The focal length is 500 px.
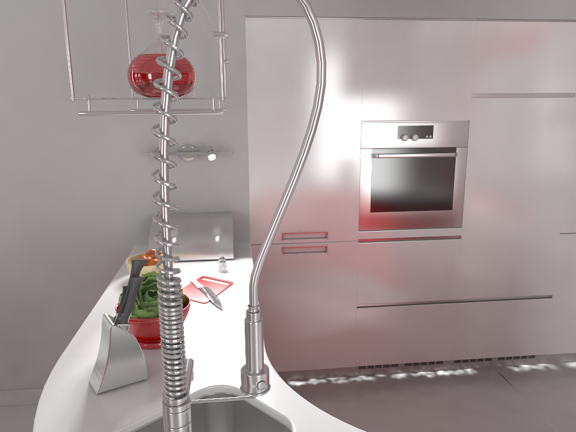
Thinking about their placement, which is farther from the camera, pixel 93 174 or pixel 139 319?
pixel 93 174

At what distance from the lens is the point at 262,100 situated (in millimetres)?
2556

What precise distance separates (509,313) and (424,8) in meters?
1.81

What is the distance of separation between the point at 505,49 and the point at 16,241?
274 centimetres

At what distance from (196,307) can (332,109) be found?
1310mm

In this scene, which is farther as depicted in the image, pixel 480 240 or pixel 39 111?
pixel 480 240

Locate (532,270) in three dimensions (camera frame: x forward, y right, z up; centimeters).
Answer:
(294, 144, -32)

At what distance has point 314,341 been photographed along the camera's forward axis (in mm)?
2882

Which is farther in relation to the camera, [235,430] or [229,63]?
[229,63]

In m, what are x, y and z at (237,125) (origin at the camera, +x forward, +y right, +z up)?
(2.57, -0.26, 0.47)

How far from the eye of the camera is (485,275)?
2.91 m

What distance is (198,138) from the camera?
2.56 meters

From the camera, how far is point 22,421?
8.55ft

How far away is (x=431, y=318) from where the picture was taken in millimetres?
2932

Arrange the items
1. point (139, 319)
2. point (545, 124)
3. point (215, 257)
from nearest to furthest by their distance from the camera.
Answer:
1. point (139, 319)
2. point (215, 257)
3. point (545, 124)

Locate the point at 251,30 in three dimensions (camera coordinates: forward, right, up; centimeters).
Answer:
(248, -18, 92)

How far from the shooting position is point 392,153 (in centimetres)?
269

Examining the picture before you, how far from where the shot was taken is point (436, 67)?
103 inches

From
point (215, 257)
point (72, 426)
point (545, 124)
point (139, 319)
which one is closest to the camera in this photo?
point (72, 426)

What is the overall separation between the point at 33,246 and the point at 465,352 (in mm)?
2516

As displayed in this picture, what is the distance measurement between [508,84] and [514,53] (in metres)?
0.16

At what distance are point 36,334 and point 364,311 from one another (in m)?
1.81

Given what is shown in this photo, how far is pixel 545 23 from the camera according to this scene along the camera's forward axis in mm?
2630
